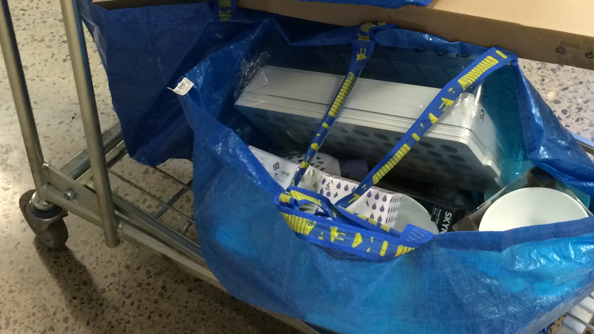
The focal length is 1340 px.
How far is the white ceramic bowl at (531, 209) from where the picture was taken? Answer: 175 centimetres
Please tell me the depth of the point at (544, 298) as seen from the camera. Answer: 159 centimetres
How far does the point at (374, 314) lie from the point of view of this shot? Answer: 164 centimetres
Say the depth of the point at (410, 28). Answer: 178 centimetres
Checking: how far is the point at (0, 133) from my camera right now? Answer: 237 centimetres
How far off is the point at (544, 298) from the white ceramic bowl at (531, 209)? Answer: 17 centimetres
